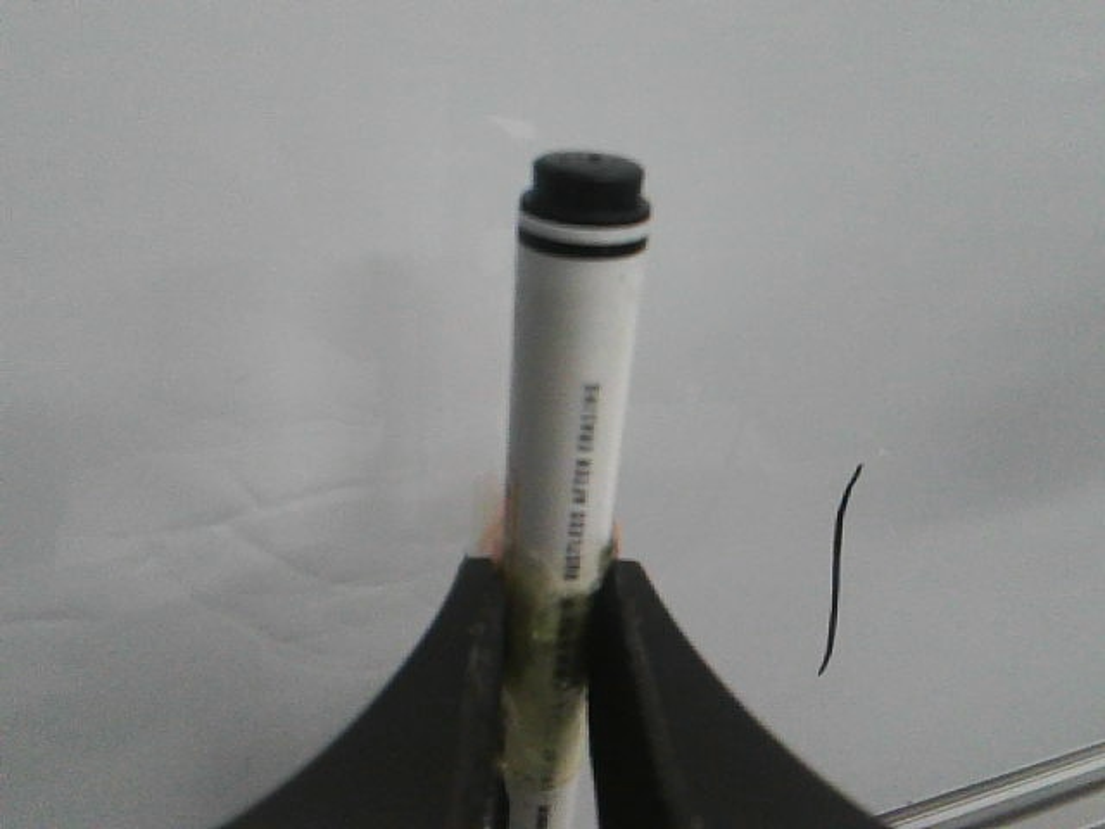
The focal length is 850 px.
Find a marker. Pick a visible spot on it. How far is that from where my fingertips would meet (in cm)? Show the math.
Where the fingertips would meet: at (550, 622), depth ≈ 11.6 cm
Marker: at (584, 211), depth ≈ 9.0 cm
Ahead = object depth − fingertip depth = 9.0 − 11.6 = -2.6 cm
Right of the fingertips ≈ 0.4 cm
Down from the fingertips ≈ -5.1 cm
Distance = √(ahead² + right² + down²) = √((-2.6)² + 0.4² + (-5.1)²) = 5.7 cm
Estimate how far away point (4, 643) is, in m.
0.155
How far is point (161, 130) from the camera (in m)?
0.129
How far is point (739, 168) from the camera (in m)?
0.166
